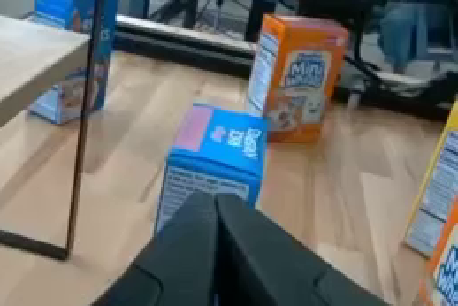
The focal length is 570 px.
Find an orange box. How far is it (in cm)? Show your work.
Position in the image: (299, 55)
Endpoints: (280, 140), (308, 18)
Span in the image = sqrt((308 - 280)^2 + (140 - 18)^2) = 125 px
Physical span: about 12.7 cm
Depth = focal length * physical span / span in the image = 570 * 12.7 / 125 = 57.9 cm
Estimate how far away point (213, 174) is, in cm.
25.6
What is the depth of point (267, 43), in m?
0.562
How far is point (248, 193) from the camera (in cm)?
25.4
